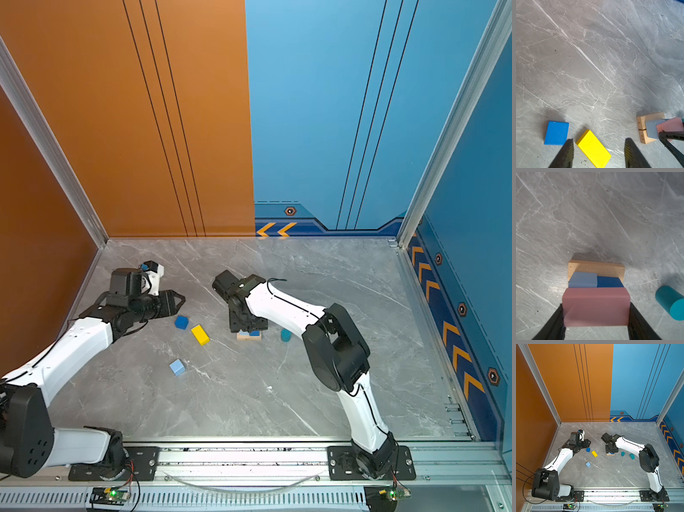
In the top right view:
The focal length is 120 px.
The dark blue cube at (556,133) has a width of 3.0 cm.
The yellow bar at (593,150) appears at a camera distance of 21.0 cm.
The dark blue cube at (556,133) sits 18.1 cm from the camera.
